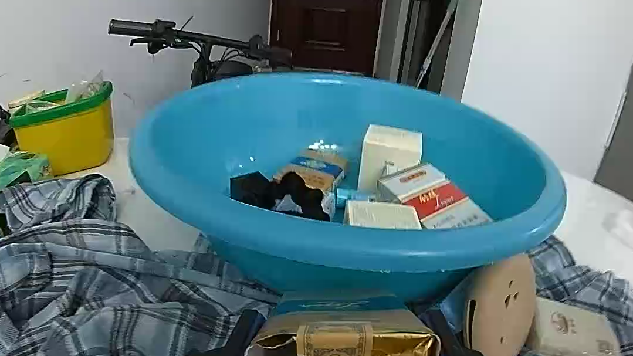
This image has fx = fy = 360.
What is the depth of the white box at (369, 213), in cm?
25.6
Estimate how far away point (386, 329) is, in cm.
9.4
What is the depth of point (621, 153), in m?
1.438
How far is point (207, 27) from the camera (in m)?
1.631
